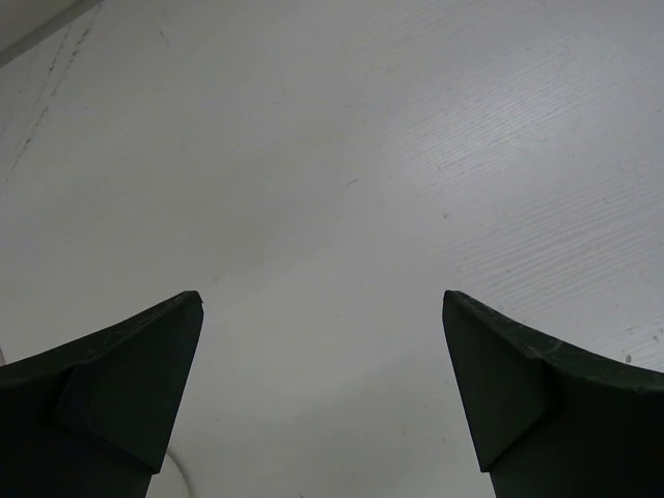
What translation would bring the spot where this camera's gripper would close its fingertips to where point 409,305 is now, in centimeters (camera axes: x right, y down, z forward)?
(6.7, 2.5, 18.3)

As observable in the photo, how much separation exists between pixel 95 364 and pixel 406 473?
1.022ft

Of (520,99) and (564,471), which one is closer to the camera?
(564,471)

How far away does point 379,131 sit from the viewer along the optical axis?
339 millimetres

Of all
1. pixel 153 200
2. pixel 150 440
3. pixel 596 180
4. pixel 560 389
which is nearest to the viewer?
pixel 560 389

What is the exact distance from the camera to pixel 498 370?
0.326ft

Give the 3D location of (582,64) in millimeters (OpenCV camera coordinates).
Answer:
(191, -146, 310)

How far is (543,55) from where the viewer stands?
0.32 m

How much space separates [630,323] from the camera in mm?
302

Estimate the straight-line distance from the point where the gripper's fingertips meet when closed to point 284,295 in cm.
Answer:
20.8

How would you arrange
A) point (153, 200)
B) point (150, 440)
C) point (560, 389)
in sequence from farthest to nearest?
point (153, 200) → point (150, 440) → point (560, 389)

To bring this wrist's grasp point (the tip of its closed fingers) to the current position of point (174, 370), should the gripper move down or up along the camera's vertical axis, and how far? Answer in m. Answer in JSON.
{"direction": "down", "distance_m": 0.020}

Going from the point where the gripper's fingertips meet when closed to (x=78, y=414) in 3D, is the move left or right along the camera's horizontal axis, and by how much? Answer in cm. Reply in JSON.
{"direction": "left", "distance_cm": 4.5}

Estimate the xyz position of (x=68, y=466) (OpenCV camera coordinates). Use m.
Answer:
(-0.052, 0.041, 0.078)

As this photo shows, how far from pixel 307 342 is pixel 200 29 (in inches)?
11.85

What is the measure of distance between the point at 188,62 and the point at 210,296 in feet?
0.71

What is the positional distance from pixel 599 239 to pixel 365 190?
184 mm

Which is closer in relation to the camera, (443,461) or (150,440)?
(150,440)

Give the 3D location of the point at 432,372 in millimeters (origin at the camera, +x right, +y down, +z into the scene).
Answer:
(79, 96, 329)

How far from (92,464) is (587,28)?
0.40 metres

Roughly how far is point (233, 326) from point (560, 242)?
0.28 meters

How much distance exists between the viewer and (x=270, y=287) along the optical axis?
1.166ft

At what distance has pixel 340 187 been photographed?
1.130ft

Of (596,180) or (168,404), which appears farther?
(596,180)

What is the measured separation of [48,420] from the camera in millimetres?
72

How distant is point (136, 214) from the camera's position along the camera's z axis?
1.248ft

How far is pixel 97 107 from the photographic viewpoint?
39.0cm
